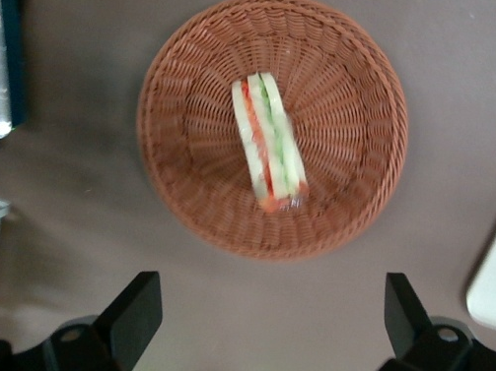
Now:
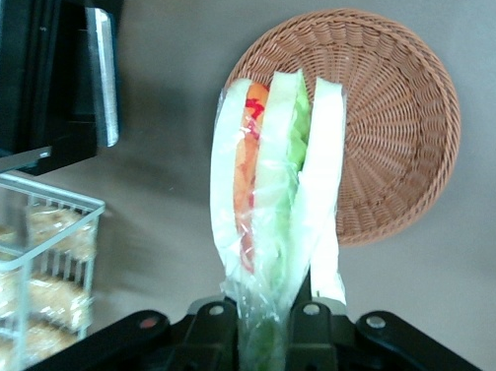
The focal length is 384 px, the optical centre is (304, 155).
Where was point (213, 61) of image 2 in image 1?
[138, 47]
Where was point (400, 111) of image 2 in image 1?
[345, 113]
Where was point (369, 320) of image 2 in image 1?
on the gripper
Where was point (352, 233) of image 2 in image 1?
[288, 248]
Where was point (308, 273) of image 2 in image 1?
moved
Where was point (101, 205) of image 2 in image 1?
[3, 206]
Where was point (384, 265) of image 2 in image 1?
[325, 280]
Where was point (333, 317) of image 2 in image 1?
on the gripper
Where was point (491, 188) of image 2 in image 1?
[440, 200]
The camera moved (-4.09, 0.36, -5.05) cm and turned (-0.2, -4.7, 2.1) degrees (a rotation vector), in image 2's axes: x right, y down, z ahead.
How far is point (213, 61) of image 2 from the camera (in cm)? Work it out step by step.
In image 1: (138, 47)
Lens distortion: small
With the camera's turn undone = (138, 47) rotated by (0.2, 4.7, -2.1) degrees = (170, 54)
Disparity in x = 170 - 213 = -43 px
Pixels from centre = 170 - 304 = -134 px
Depth = (focal length * move right - pixels from centre * move ahead) / disparity = (384 * (-4.09) - (-134) * (-5.05)) / (-43) = (-1570.56 - 676.7) / (-43) = -2247.26 / (-43) = 52.3 cm
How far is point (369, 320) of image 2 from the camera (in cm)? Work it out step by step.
In image 1: it moves with the camera, so can't triangulate
Depth ~ 10.8 cm
